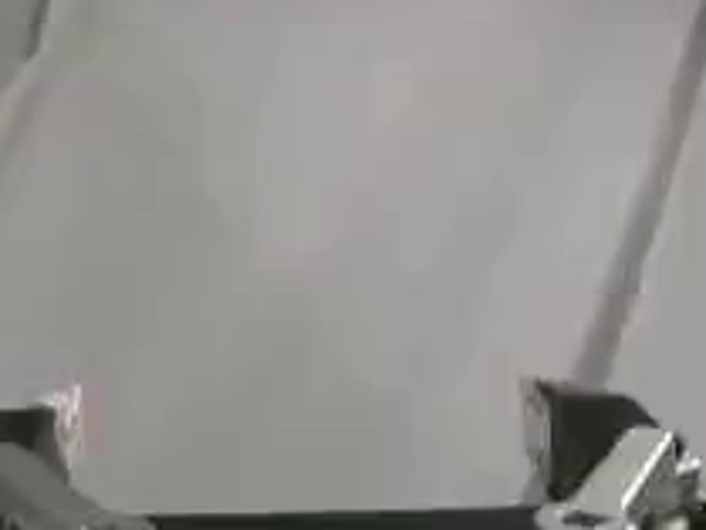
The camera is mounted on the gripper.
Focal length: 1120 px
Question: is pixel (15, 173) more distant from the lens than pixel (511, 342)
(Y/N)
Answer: N

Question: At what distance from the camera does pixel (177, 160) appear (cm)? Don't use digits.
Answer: one hundred seventy-eight centimetres

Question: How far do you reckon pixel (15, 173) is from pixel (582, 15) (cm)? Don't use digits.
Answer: one hundred eight centimetres

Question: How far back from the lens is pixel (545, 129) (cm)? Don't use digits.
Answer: two hundred two centimetres

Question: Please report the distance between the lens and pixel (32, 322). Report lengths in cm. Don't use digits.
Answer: one hundred sixty-five centimetres

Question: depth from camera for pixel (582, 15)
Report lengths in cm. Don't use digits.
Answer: two hundred nine centimetres

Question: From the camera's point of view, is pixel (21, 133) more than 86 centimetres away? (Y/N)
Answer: Y

